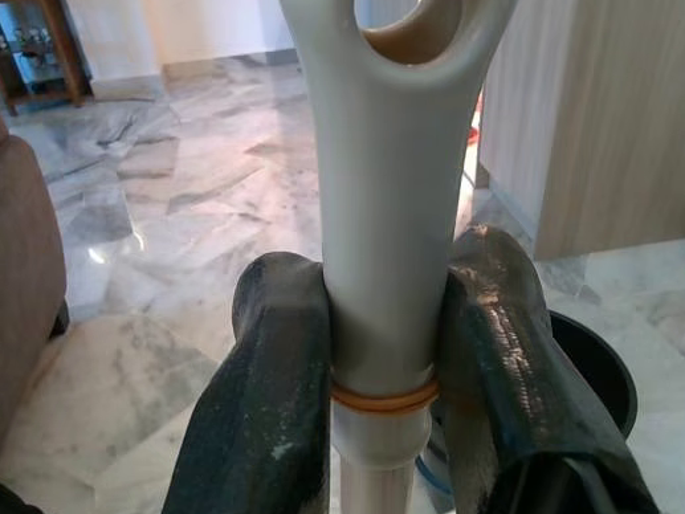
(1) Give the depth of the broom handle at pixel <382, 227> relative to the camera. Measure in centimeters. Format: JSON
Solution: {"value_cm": 7}
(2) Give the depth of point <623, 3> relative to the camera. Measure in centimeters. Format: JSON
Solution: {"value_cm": 98}
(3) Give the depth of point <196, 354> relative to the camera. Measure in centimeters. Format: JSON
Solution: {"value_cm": 116}
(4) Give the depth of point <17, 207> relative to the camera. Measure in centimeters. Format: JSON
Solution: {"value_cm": 98}
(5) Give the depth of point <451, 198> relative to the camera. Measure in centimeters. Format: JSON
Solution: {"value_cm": 8}
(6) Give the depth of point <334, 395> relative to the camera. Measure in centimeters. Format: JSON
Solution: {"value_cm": 9}
